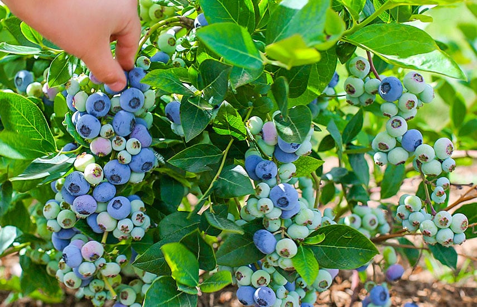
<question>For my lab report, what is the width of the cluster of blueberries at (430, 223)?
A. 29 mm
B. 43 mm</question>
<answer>B</answer>
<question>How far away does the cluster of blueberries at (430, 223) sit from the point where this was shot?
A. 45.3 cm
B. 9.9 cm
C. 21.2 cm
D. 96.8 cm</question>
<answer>A</answer>
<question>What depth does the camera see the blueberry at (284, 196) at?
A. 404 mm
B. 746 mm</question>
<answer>A</answer>
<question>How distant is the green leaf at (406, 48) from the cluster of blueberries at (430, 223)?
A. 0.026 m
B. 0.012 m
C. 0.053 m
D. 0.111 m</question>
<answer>D</answer>
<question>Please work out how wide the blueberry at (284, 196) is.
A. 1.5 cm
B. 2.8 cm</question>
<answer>A</answer>
